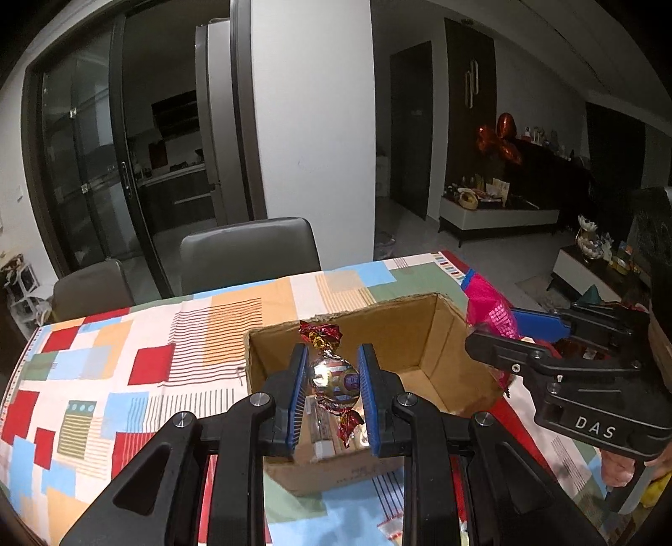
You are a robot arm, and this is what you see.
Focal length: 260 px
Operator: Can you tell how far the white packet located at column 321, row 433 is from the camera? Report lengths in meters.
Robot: 0.292 m.
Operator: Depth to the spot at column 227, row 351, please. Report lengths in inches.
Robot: 16.8 in.
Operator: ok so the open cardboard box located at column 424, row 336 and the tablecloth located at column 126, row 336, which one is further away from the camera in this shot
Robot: The tablecloth.
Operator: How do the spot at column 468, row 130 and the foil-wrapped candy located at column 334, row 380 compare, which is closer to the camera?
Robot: The foil-wrapped candy located at column 334, row 380.
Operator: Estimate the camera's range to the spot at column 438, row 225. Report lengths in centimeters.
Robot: 251.4 cm.
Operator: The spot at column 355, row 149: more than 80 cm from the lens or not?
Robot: Yes.
